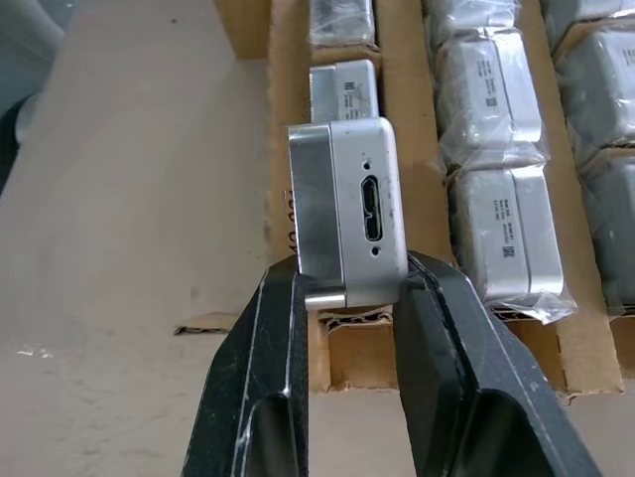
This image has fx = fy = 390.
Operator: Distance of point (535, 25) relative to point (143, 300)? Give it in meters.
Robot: About 0.191 meters apart.
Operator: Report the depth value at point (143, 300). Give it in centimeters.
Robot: Maybe 17.1 centimeters.
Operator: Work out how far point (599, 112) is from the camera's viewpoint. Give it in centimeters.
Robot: Point (599, 112) sits about 12.5 centimeters away.
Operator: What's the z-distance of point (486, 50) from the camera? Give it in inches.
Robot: 5.2 inches or so.
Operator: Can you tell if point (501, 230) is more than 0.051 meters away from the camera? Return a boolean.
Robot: true
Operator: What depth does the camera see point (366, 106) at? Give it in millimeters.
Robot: The depth is 131 millimeters.
